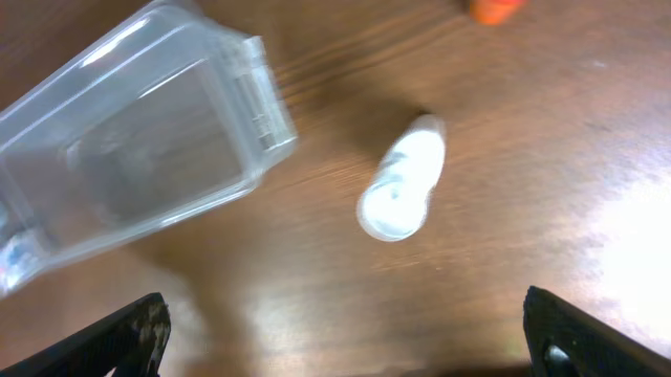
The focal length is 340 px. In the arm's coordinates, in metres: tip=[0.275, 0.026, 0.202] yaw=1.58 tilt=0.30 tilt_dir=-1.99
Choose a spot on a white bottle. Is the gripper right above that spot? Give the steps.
White bottle: at (392, 208)
Going straight down, the gripper lands at: (375, 215)
Offset right in the image ≈ 0.008 m
Offset up in the image ≈ 0.004 m
Image right, in the arm's axes = (cos(yaw), sin(yaw)) = (cos(1.58), sin(1.58)) = (-0.009, 1.000)
Image up, in the arm's axes = (-sin(yaw), cos(yaw)) = (-1.000, -0.009)
Move = offset right · image right + offset up · image up = 0.008 · (-0.009, 1.000) + 0.004 · (-1.000, -0.009) = (-0.004, 0.008) m
New position = tip + move = (0.275, 0.026) + (-0.004, 0.008) = (0.271, 0.034) m
Distance to move = √((-0.004)² + 0.008²) = 0.009 m
Lined up (within 0.02 m)? 0.009 < 0.02, so yes
